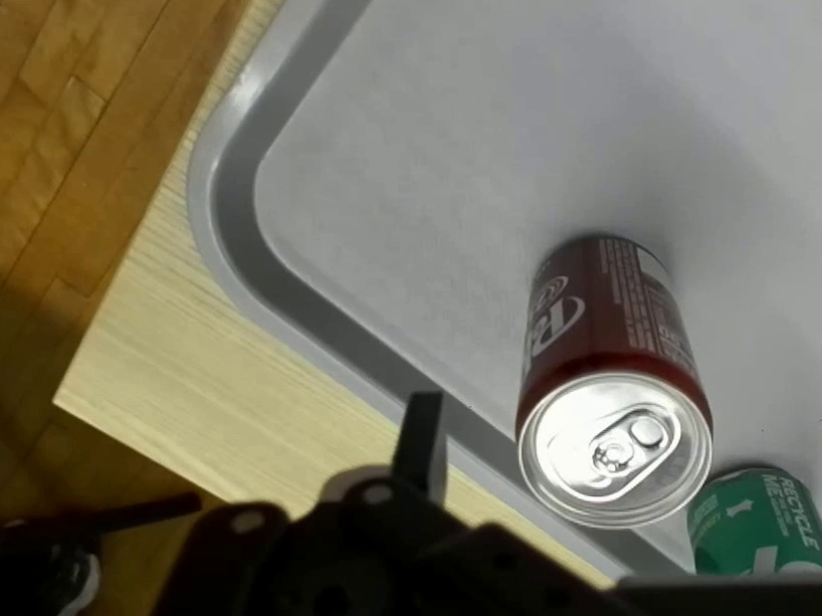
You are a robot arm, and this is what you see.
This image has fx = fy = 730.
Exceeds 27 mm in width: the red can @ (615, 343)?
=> Yes
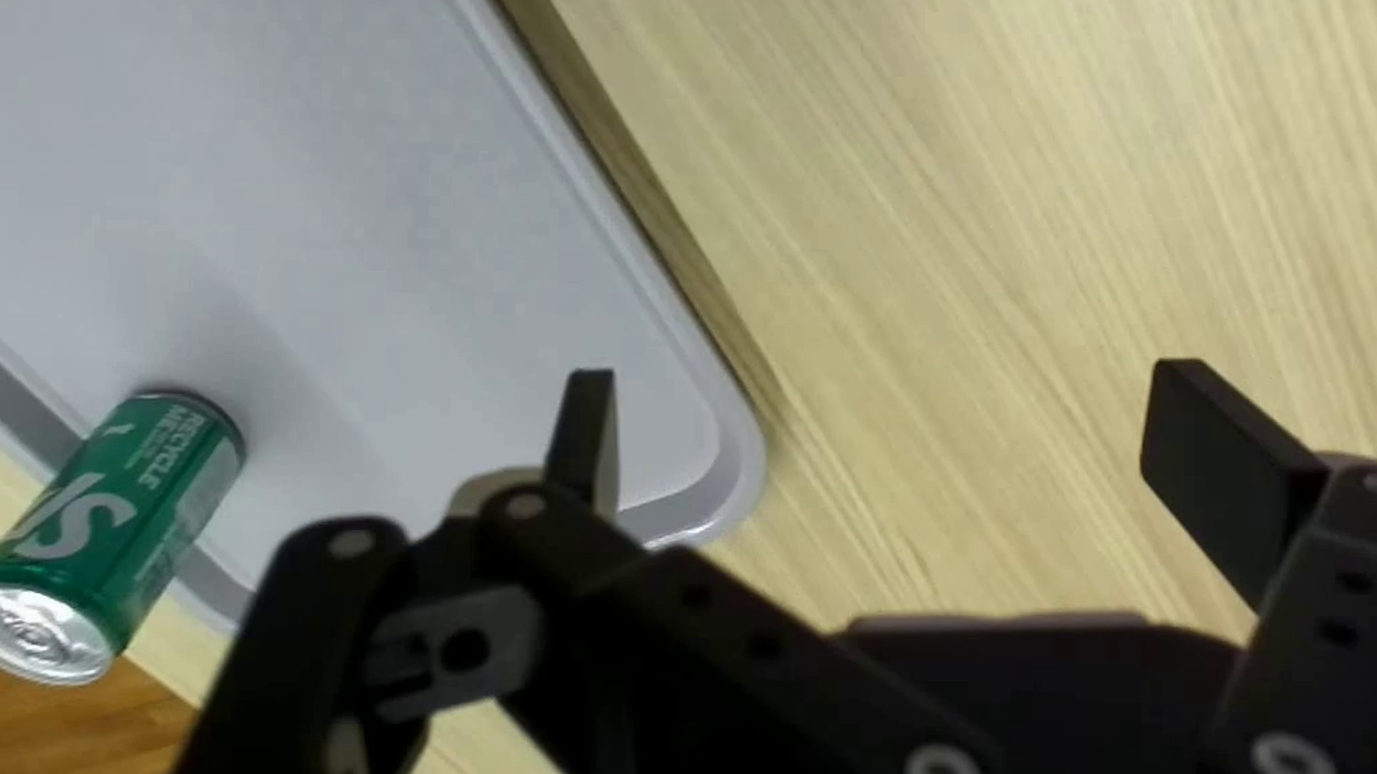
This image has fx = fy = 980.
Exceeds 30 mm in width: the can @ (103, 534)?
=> Yes
